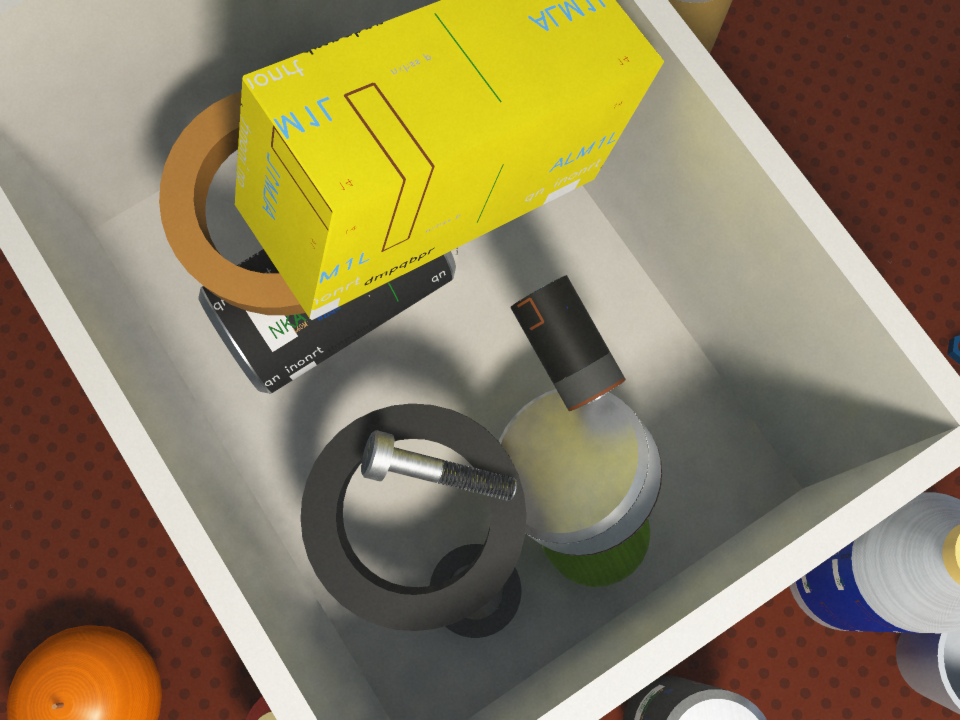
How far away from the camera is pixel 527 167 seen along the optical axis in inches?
18.83

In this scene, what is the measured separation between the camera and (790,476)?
652 millimetres

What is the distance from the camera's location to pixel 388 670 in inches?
24.60

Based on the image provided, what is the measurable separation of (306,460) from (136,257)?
169 millimetres

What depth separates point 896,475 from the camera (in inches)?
17.11

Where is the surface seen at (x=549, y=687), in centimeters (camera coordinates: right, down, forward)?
(3.2, 14.9, 49.6)

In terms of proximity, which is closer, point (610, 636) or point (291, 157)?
point (291, 157)

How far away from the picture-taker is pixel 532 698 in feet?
1.633

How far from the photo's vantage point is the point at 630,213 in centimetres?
64.4

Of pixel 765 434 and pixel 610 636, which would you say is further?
pixel 765 434

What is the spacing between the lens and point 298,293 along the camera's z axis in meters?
0.477

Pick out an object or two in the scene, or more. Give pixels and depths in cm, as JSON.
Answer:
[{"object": "box", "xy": [430, 134], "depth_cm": 42.3}]

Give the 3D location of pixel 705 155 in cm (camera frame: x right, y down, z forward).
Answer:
(10.5, -9.5, 50.8)

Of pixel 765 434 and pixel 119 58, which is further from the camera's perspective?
pixel 765 434

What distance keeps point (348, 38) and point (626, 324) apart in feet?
0.981

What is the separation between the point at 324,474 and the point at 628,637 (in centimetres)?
16.6

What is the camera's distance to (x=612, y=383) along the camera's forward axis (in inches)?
21.16

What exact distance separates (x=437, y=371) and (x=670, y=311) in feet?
0.488
